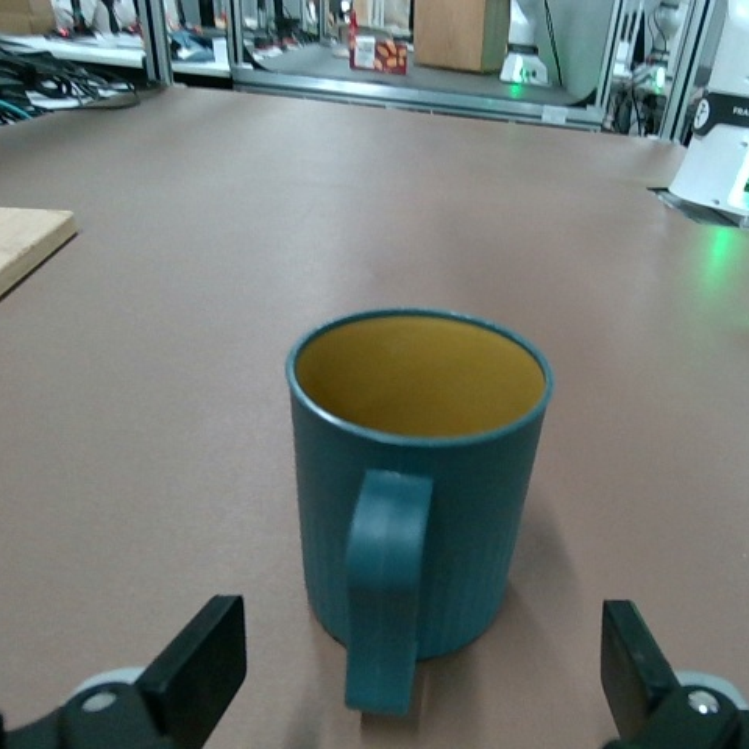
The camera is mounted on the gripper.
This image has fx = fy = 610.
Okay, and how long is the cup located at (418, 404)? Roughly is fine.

The longest measurement of the cup located at (418, 404) is around 12 cm.

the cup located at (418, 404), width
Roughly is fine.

The physical width of the cup located at (418, 404) comes out to 7 cm.

